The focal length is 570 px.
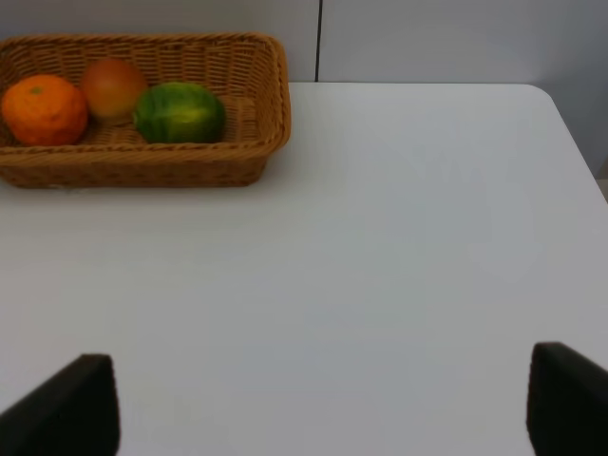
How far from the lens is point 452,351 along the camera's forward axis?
1.398 feet

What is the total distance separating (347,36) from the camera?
64.0 centimetres

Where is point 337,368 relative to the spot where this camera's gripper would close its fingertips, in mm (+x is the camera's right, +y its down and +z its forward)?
(20, 68, 295)

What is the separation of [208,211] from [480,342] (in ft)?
0.85

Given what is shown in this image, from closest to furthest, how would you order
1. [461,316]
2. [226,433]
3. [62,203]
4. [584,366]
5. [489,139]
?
[584,366], [226,433], [461,316], [62,203], [489,139]

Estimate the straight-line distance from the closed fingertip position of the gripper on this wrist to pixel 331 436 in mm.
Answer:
280

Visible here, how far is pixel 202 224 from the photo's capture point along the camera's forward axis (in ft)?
1.68

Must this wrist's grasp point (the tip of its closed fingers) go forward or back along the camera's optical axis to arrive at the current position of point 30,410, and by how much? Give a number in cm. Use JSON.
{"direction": "back", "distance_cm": 2.7}

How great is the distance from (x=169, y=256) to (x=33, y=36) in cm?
30.1

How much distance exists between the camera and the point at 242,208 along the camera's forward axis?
20.77 inches

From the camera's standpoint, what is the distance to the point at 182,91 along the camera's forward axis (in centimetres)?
53.3

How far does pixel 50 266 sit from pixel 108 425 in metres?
0.40

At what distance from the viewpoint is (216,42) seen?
0.62 m

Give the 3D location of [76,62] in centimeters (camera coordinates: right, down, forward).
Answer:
(-24.1, -18.1, 61.6)

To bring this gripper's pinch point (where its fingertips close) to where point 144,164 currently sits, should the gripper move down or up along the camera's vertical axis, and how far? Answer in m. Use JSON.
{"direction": "up", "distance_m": 0.088}

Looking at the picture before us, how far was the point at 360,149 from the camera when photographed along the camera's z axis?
1.945 ft

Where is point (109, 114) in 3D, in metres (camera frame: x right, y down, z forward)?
(-0.190, -0.116, 0.567)

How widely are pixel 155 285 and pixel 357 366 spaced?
6.84 inches

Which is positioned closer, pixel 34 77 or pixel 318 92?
pixel 34 77

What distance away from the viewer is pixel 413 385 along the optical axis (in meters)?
0.41

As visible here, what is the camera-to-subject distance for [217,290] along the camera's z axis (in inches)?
18.14

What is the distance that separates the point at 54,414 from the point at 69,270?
406mm

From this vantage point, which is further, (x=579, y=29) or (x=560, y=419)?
(x=579, y=29)

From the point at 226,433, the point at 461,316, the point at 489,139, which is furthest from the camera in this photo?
the point at 489,139

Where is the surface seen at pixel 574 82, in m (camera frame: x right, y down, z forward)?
(0.322, -0.179, 0.688)

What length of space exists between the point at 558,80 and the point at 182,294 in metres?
0.51

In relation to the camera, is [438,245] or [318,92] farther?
[318,92]
